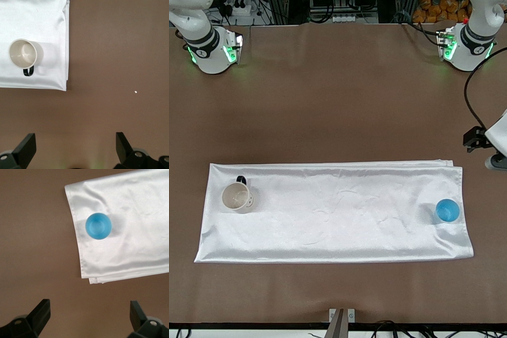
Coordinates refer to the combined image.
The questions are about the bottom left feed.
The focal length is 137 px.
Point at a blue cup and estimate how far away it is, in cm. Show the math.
Position in the image: (98, 226)
Endpoints: (98, 212), (98, 239)
Size in pixels = 239 - 212 = 27 px
Actual size ≈ 7.4 cm
Depth = focal length × actual size / size in pixels = 137 × 7.4 / 27 = 37.5 cm
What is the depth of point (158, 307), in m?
0.528
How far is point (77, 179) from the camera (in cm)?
43.9
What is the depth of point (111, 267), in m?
0.489
